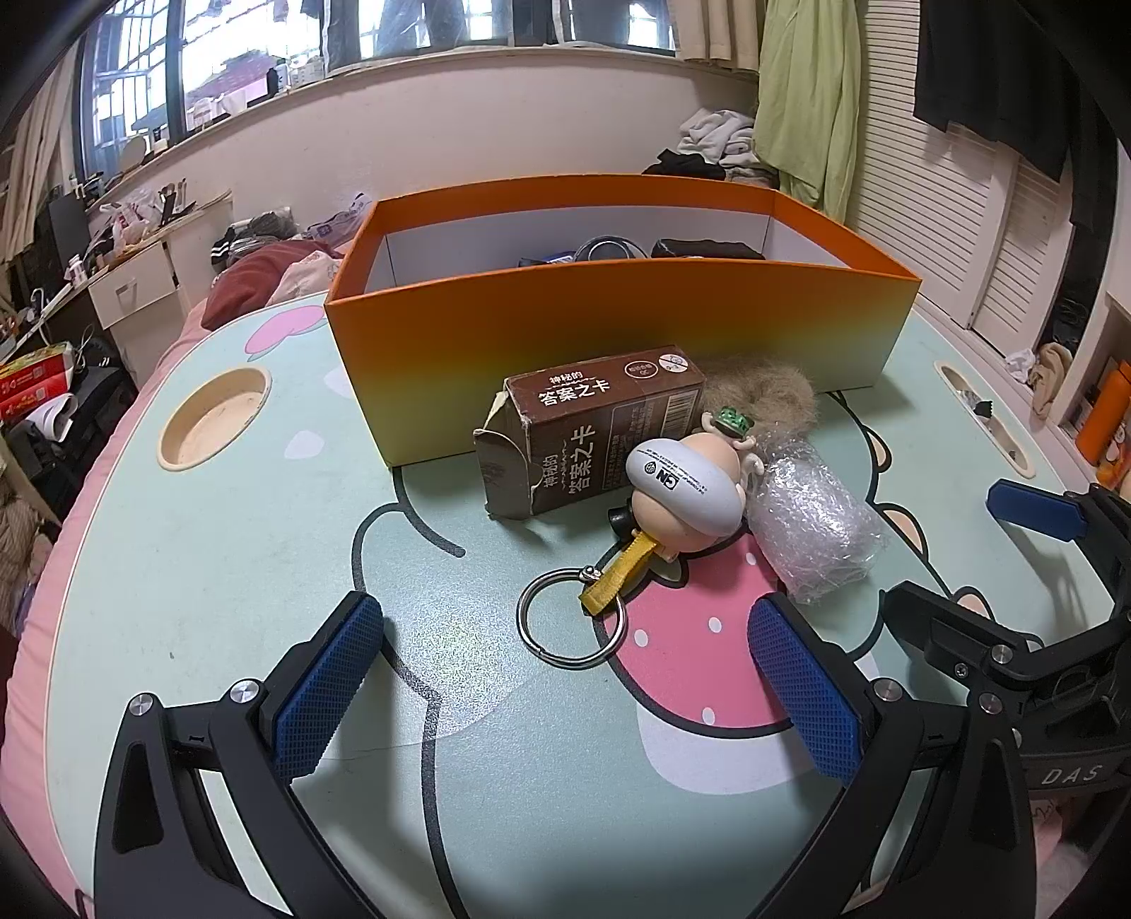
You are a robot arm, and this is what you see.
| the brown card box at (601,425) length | 2.6 inches |
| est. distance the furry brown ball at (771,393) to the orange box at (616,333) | 2.2 inches |
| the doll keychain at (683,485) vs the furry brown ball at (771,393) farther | the furry brown ball |
